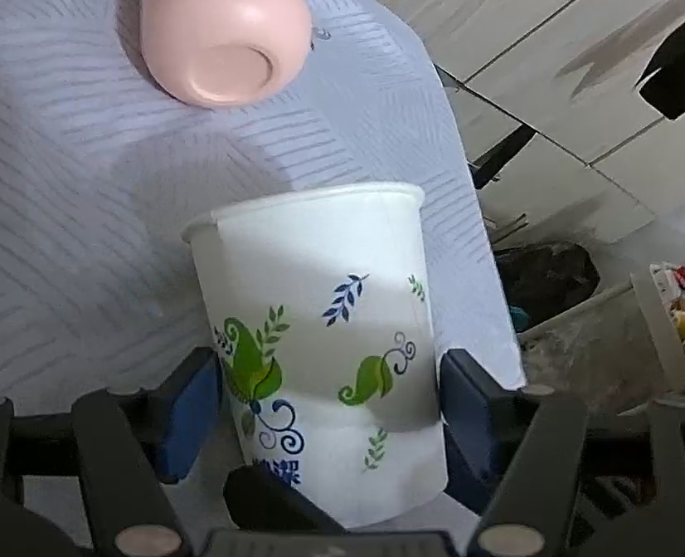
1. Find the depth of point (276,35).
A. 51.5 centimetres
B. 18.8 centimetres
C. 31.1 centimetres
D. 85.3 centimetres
B
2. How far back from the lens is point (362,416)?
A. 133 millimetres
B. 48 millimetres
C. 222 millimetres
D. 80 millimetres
A
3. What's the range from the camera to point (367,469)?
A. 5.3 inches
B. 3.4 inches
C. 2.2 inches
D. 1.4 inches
A
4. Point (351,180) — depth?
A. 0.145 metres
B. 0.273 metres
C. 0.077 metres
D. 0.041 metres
B
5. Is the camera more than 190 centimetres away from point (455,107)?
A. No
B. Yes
A
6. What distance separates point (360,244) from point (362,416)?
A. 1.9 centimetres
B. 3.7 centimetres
B
